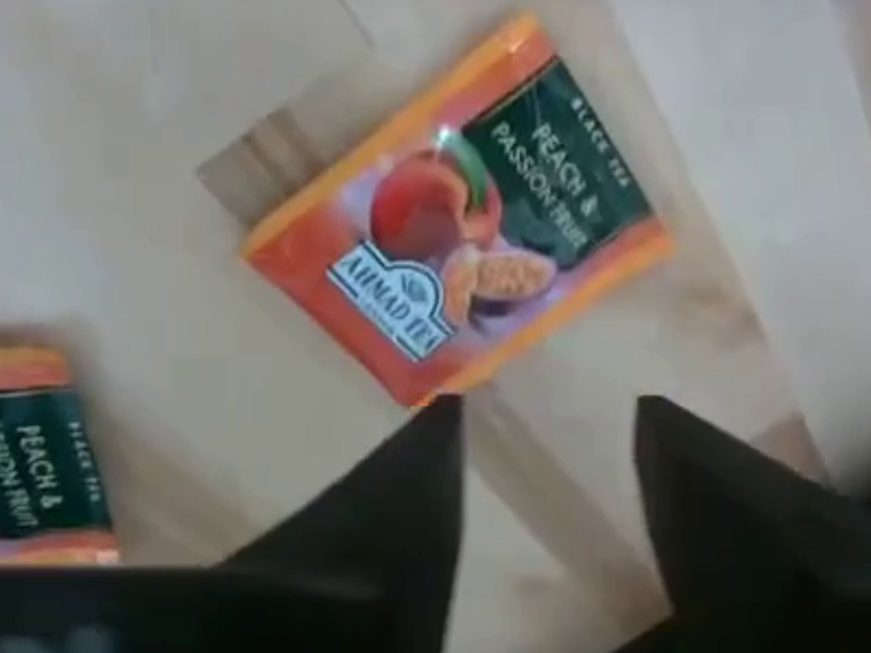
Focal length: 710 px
<question>Left or right of the claw is the orange peach tea sachet at (x=461, y=212)?</question>
<answer>Left</answer>
<question>depth of the orange peach tea sachet at (x=461, y=212)</question>
<answer>6.2 in</answer>
